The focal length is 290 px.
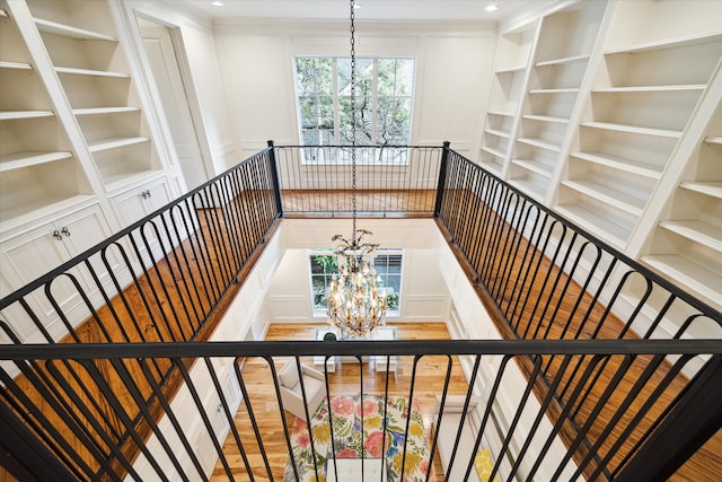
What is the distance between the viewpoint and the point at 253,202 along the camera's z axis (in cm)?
336

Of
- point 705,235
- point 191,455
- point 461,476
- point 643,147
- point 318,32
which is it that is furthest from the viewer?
point 318,32

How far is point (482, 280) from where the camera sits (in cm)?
272

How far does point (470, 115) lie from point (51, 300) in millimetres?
5568

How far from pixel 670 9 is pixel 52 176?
528 centimetres

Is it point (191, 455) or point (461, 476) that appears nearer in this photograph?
point (191, 455)

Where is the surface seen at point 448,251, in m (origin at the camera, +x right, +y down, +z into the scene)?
(1.08, 0.13, 3.57)

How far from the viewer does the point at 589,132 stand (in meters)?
2.85

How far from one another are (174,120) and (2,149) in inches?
84.3

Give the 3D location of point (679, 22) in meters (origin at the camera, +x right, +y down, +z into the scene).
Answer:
(2.44, -1.68, 2.21)

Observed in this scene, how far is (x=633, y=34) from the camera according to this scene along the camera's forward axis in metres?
2.48

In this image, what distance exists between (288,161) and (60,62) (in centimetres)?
313

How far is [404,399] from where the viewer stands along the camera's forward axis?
183 inches

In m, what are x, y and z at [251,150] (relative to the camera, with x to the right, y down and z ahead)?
(-2.00, -1.64, 5.25)

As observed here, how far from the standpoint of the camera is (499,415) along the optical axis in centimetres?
370

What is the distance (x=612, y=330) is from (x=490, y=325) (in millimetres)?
939

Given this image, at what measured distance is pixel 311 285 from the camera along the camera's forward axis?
20.4 ft

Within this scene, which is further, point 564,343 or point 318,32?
point 318,32

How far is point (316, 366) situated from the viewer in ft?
18.3

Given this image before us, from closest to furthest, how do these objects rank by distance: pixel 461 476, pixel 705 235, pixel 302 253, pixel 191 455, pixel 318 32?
pixel 191 455
pixel 705 235
pixel 461 476
pixel 318 32
pixel 302 253

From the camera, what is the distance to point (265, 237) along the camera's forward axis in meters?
3.67

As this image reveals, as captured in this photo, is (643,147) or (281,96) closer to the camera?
(643,147)

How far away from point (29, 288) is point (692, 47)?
4253 mm
